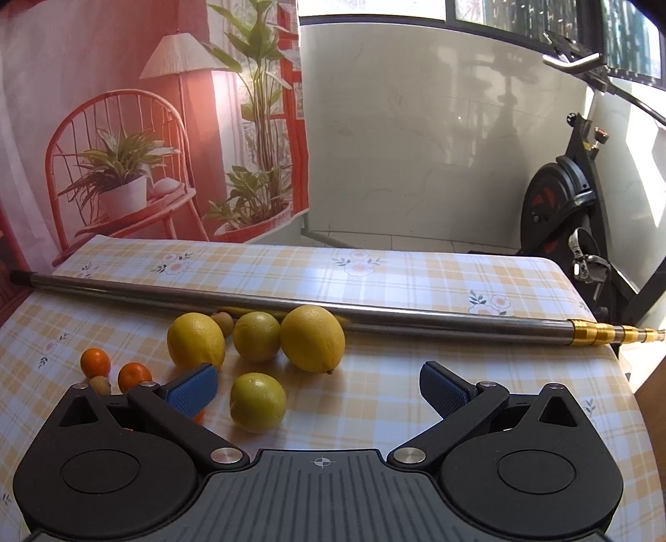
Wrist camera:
Q: How much distance lies between point <427, 84> and the long metal pole at <374, 314>, point to point? (in meters)
A: ~1.151 meters.
Q: What is the depth value of the long metal pole at <374, 314>? (in meters)
A: ~0.296 meters.
Q: For this image, determine the depth of point <540, 307>. (in meters)
A: ~0.320 meters.
Q: Depth of point <427, 84> from the viewer? (in meters)
A: ~0.980 meters.
Q: Which one is more in the foreground, point <544, 309> or point <137, 158>?
A: Point <544, 309>.
Q: Camera-to-point <108, 316> range? (in meters)
A: ~0.346 meters.
Q: What's the distance from my viewpoint to point <479, 283>? (in meters)
A: ~0.367 meters.
Q: How far away from the viewer does point <408, 89> sit? (in meters)
A: ~1.008 meters.
